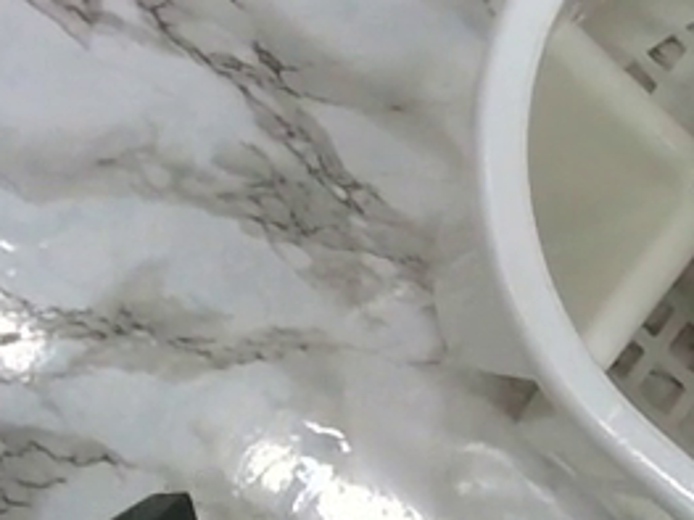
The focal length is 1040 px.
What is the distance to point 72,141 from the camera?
0.37 m

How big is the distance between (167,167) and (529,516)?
18.0 centimetres

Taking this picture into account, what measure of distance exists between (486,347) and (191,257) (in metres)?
0.12

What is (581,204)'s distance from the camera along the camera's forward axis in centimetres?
31.8

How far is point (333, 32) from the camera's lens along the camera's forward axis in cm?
39.8

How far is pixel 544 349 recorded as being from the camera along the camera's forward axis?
0.22 m

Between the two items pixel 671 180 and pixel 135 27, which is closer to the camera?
pixel 671 180

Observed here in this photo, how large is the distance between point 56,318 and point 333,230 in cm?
9.9

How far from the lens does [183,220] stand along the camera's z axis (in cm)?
37.5

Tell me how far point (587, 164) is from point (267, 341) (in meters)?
0.13

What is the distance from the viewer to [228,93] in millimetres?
386

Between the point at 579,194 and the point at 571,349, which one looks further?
the point at 579,194

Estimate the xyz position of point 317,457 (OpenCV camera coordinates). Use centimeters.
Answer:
(-1.0, 7.0, 36.6)

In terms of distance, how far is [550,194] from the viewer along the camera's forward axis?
0.33m

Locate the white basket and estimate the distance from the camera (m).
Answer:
(529, 59), 0.229 m

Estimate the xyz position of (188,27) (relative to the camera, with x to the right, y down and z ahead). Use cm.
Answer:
(-5.4, -8.1, 38.9)

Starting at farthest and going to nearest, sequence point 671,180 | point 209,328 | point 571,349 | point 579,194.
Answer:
point 209,328 → point 579,194 → point 671,180 → point 571,349

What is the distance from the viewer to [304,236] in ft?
1.25
